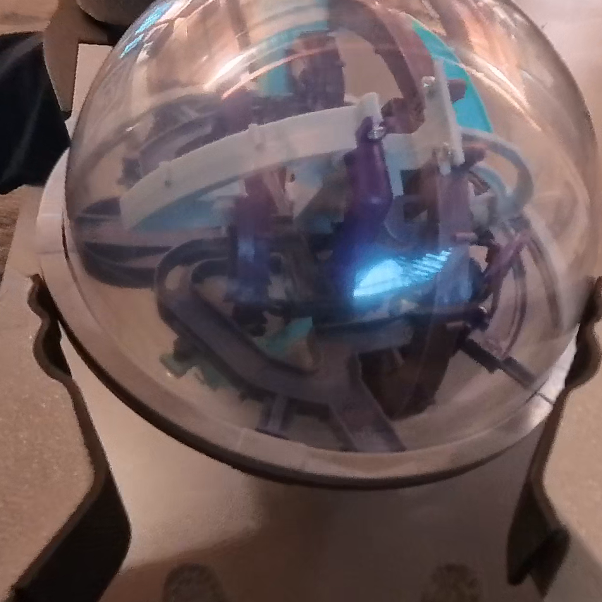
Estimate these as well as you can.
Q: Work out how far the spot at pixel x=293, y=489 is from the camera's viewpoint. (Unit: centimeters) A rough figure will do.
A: 20 cm.
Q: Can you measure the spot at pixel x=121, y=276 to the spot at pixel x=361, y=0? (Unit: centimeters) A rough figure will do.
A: They're about 8 cm apart.
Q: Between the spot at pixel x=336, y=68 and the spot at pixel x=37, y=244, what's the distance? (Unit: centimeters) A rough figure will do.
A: About 8 cm.
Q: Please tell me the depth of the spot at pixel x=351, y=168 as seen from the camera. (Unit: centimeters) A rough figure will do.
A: The depth is 10 cm.
